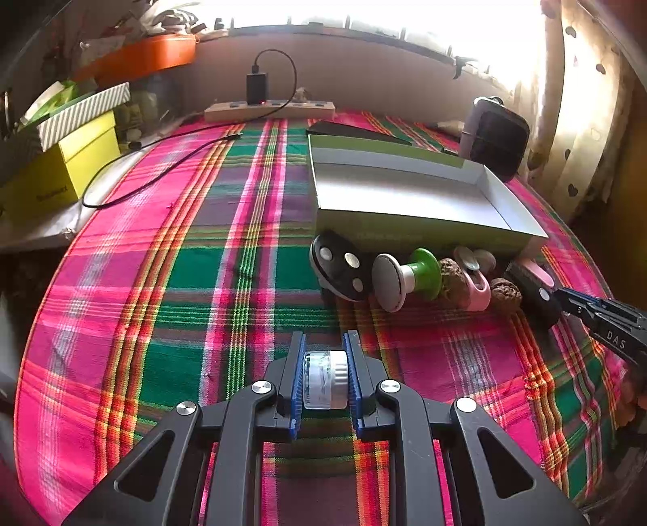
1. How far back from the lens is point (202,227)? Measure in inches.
Approx. 7.3 in
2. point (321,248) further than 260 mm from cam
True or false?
False
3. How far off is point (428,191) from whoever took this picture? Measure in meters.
Approx. 0.255 m
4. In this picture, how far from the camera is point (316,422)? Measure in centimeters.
Approx. 10.5 cm
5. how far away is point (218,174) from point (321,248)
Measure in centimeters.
Approx. 17.7 cm
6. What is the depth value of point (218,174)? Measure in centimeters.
Approx. 24.1 cm
